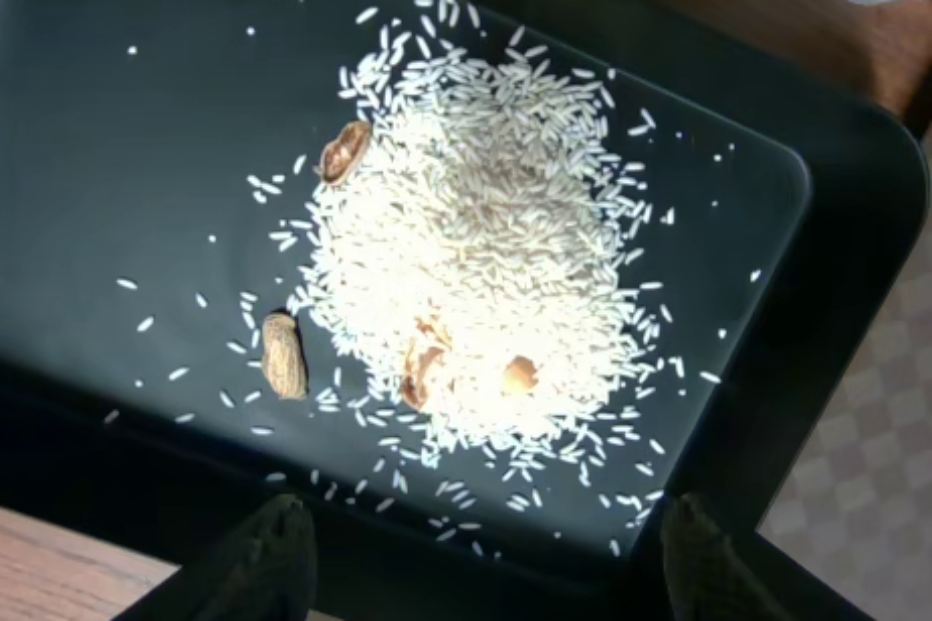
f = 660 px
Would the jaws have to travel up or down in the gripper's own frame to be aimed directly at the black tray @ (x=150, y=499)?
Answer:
down
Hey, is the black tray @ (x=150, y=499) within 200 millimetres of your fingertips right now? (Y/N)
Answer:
Y
